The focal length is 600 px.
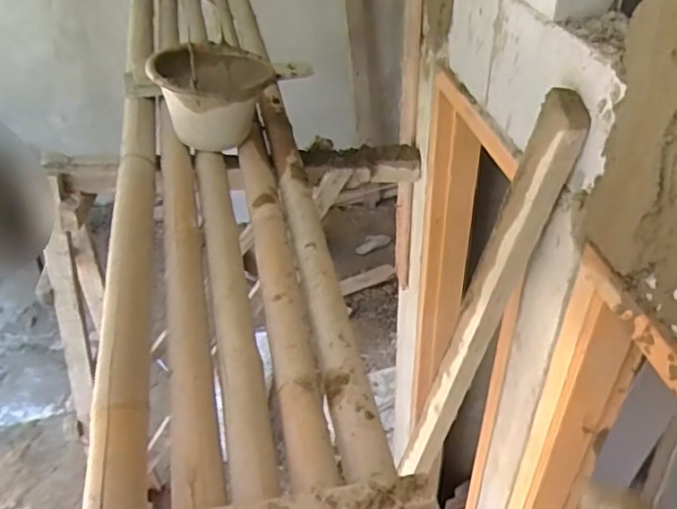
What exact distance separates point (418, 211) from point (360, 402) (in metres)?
0.87

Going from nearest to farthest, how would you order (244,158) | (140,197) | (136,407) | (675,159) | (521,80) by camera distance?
(675,159), (136,407), (521,80), (140,197), (244,158)

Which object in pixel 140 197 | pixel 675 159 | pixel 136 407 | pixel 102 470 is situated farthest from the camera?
pixel 140 197

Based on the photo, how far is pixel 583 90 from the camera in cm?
74.1

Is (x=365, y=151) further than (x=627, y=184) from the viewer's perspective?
Yes

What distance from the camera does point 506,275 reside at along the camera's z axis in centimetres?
86.6

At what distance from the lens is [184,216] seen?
1.18 meters

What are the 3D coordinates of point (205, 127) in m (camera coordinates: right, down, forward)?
(-0.313, -0.298, 1.410)

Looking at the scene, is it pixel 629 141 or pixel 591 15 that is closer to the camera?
pixel 629 141

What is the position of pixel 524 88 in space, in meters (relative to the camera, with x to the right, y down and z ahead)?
(0.280, -0.250, 0.905)

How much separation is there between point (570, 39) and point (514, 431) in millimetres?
673

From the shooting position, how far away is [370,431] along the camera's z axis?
79.8cm

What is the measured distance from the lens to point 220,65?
1479mm

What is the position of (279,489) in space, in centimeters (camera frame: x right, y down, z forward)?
(-6.9, 27.7, 70.8)

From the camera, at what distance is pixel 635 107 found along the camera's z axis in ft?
2.06

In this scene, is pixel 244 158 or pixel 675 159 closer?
pixel 675 159

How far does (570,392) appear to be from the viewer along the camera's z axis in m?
0.86

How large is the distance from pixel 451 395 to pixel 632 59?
1.997 feet

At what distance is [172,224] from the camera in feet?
3.77

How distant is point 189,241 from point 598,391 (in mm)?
730

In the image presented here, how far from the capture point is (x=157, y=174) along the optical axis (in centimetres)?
131.9

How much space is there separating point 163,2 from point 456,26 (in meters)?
1.66

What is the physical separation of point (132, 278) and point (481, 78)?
701 millimetres
